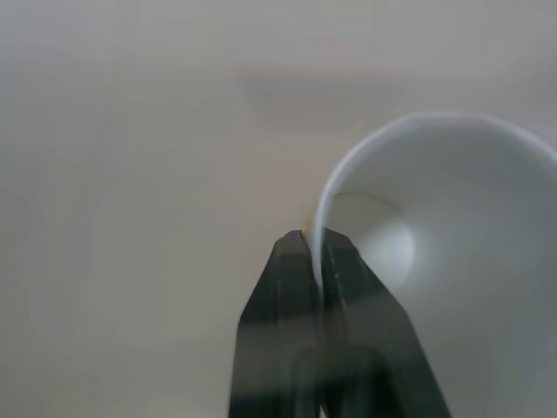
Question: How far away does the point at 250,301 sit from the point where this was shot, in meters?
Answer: 0.066 m

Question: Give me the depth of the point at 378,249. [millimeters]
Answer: 135 mm

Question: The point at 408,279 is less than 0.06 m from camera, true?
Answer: no

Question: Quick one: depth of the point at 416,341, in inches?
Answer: 2.5 in

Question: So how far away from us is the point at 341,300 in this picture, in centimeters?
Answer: 6.5 cm

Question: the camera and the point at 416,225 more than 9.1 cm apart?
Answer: yes

